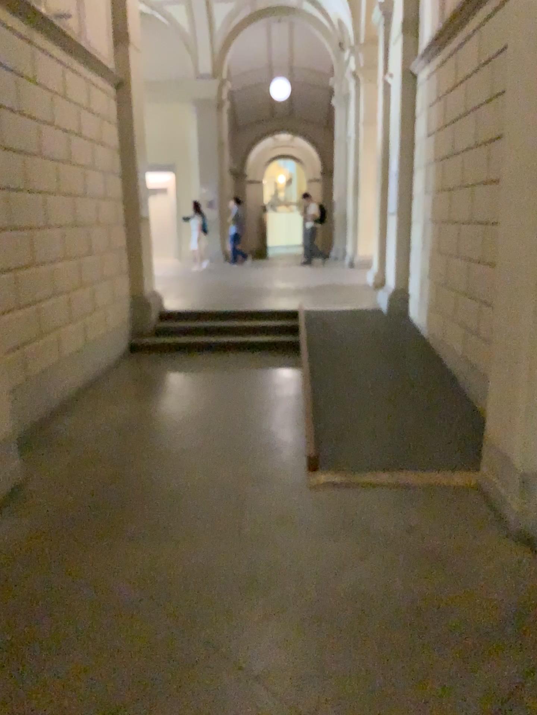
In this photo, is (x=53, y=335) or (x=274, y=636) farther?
(x=53, y=335)

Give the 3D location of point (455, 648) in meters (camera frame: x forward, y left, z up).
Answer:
(2.16, -0.67, -1.07)

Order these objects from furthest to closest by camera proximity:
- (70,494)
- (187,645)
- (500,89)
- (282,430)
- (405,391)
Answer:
(405,391), (282,430), (70,494), (500,89), (187,645)

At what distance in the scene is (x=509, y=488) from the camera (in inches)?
119

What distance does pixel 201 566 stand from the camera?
269 centimetres

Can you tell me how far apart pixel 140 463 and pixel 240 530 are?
1.10 metres

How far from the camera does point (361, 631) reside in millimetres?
2250

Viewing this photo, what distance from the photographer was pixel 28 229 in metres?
4.47

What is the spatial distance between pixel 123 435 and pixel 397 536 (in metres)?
2.21

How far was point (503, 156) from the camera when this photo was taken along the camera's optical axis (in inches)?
119

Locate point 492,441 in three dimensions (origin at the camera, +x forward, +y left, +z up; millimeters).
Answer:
(3227, -1199, -489)

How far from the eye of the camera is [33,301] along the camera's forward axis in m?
4.55

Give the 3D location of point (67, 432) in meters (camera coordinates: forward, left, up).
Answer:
(4.39, 1.45, -0.60)

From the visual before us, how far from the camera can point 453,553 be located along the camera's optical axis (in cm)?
277

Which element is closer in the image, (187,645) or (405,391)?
(187,645)

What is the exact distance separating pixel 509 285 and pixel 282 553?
1691 mm

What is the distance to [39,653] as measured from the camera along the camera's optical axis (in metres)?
2.17

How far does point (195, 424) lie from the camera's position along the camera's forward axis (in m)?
4.57

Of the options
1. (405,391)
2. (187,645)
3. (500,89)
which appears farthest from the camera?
(405,391)

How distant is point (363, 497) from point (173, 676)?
5.20ft

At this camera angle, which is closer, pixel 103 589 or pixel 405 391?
pixel 103 589

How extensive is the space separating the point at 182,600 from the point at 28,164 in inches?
135

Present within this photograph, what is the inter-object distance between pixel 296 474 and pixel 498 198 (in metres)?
1.93
